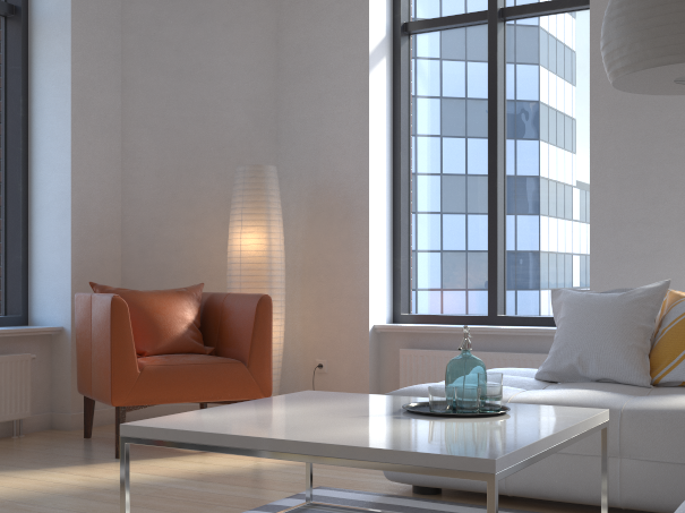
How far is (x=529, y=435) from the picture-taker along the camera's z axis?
8.72ft

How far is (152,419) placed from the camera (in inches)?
113

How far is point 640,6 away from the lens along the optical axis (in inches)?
118

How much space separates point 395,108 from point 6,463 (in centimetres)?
327

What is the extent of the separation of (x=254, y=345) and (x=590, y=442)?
1.99 metres

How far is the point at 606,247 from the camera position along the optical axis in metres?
5.47

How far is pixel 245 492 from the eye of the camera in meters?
4.03

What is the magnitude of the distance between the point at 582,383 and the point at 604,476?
3.37 ft

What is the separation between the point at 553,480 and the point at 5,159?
379cm

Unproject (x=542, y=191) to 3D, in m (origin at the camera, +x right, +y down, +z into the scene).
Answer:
(1.18, -0.38, 6.11)

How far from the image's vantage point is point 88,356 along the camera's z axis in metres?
5.11

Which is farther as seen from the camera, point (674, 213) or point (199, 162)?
point (199, 162)

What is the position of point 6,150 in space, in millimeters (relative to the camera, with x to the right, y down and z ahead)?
(-2009, -639, 5879)

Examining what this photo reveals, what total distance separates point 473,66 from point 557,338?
8.02 feet

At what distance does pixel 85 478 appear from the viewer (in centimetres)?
425

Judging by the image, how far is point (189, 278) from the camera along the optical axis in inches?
245

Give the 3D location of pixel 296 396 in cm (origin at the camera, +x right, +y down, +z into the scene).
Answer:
(-16, 49, 352)

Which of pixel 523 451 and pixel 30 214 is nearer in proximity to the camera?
pixel 523 451

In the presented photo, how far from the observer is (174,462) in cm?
467

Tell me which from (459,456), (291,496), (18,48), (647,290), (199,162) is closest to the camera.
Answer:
(459,456)

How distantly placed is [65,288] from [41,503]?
216 centimetres

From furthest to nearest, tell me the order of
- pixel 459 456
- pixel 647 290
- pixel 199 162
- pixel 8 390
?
pixel 199 162
pixel 8 390
pixel 647 290
pixel 459 456
